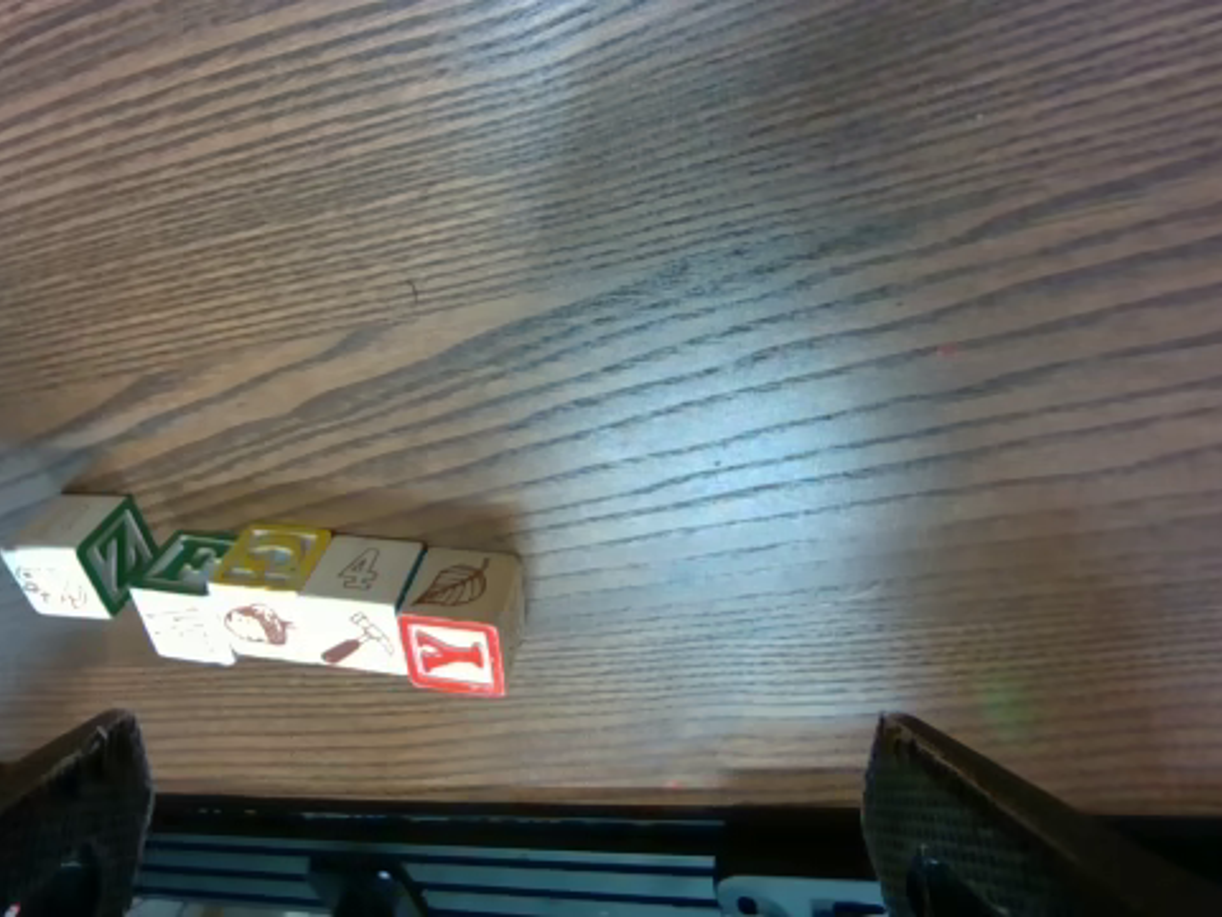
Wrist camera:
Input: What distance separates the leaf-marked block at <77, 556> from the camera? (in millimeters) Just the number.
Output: 260
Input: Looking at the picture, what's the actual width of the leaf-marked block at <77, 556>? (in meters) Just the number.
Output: 0.048
